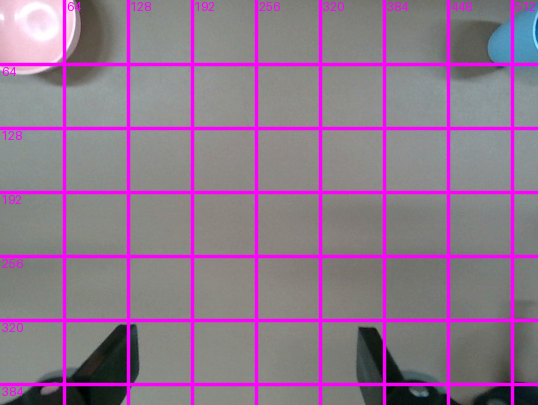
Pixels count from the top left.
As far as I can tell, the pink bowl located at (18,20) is 473 mm from the camera.
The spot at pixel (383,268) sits 566 mm from the camera.
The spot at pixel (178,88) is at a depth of 503 mm.
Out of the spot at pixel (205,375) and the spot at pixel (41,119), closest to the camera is the spot at pixel (41,119).
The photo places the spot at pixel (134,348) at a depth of 146 mm.
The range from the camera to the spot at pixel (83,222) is 535 mm.
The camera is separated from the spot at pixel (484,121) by 526 mm.
